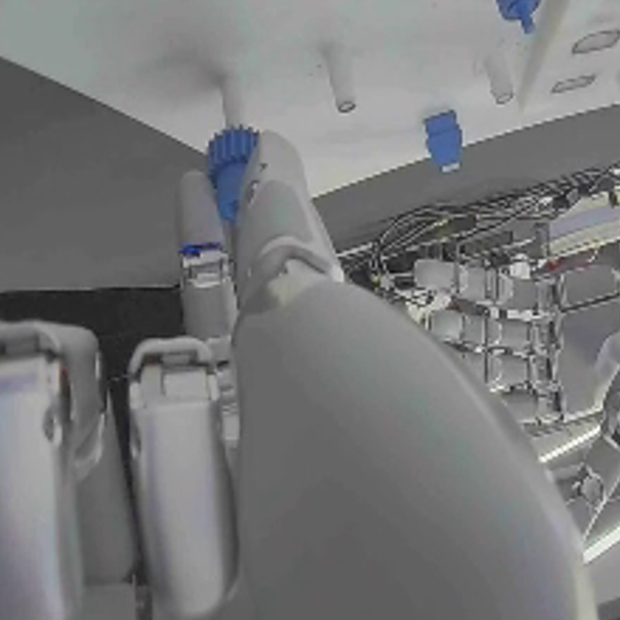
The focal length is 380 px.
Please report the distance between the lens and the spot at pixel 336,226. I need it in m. 0.437 metres
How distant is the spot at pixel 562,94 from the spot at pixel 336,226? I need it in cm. 29.1 centimetres
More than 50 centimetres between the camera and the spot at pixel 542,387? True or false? false
